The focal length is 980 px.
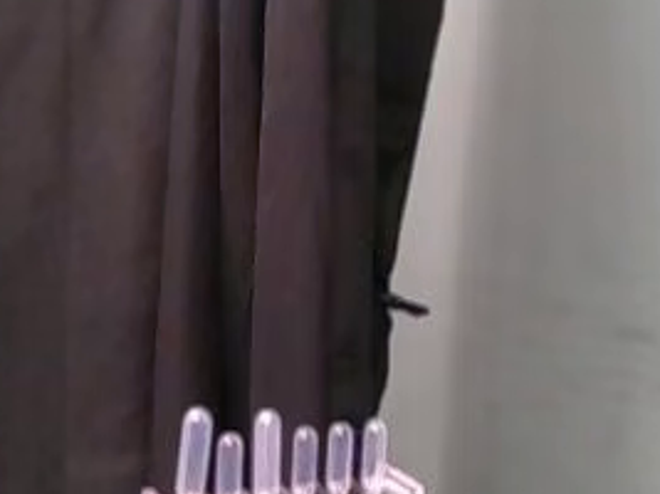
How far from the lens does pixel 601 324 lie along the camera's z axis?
42.38 inches

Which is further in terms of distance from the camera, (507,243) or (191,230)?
(507,243)

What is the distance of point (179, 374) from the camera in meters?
1.046

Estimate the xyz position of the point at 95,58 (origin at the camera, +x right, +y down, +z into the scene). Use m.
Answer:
(-0.280, -0.226, 1.159)

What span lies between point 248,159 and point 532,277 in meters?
0.406

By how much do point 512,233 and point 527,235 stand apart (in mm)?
37

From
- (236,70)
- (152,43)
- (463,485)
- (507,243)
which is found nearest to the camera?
(236,70)

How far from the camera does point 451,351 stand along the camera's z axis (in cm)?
137.9

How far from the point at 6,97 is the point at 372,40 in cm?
47.6

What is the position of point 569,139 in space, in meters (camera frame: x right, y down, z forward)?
(0.277, -0.125, 1.126)

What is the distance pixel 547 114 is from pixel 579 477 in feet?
1.402

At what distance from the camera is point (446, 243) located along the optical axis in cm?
139.2

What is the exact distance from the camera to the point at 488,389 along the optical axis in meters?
1.290

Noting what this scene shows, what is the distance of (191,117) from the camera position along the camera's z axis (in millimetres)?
1038

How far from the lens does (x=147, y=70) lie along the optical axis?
112.4 centimetres

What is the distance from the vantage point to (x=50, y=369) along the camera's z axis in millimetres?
1198

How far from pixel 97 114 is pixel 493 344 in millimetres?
579

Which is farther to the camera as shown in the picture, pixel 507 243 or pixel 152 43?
pixel 507 243

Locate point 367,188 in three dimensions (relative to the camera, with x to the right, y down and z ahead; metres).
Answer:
(0.036, -0.057, 0.947)

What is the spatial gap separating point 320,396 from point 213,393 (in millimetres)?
185

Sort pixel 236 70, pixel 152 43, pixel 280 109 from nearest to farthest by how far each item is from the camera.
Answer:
pixel 280 109 < pixel 236 70 < pixel 152 43

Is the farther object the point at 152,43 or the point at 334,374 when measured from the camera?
the point at 152,43

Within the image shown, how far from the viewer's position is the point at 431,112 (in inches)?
56.19
